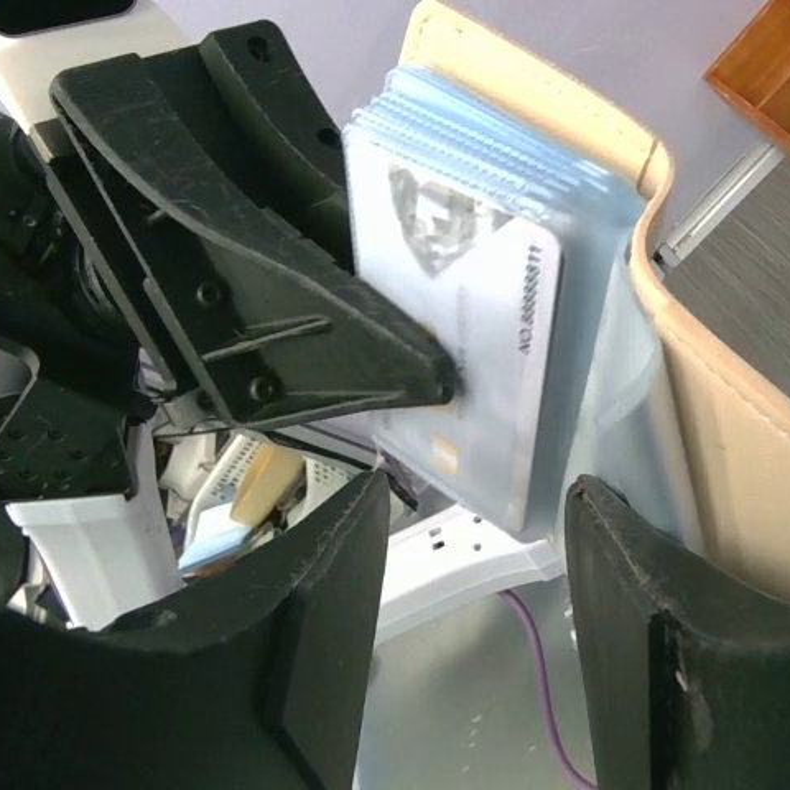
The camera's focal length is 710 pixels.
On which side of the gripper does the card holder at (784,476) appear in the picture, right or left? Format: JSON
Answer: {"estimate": "right"}
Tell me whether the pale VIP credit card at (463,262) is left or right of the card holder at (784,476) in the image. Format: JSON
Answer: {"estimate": "left"}
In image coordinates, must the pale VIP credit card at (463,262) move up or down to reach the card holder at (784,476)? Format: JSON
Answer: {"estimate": "down"}
